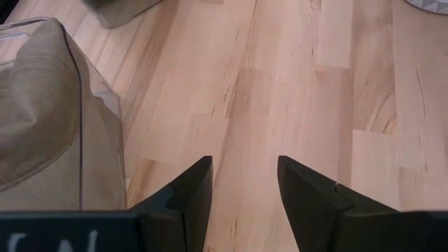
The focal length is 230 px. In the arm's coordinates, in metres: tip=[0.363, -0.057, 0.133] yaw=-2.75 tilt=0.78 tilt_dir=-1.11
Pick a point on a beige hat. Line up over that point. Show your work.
Beige hat: pixel (35, 119)
Where the gripper would land: (244, 203)
Gap right in the picture ≈ -0.140 m
Gap up in the picture ≈ 0.041 m
Picture right, in the arm's axes = (cos(yaw), sin(yaw)) = (cos(-2.75), sin(-2.75)) = (-0.924, -0.382)
Picture up, in the arm's axes = (-sin(yaw), cos(yaw)) = (0.382, -0.924)
Move = gap right × picture right + gap up × picture up = -0.140 × (-0.924, -0.382) + 0.041 × (0.382, -0.924) = (0.145, 0.016) m
New position = tip + move = (0.363, -0.057) + (0.145, 0.016) = (0.508, -0.041) m
Distance to move = √(0.145² + 0.016²) = 0.146 m
Lined up to begin with (within 0.02 m)? 0.146 ≥ 0.02, so no
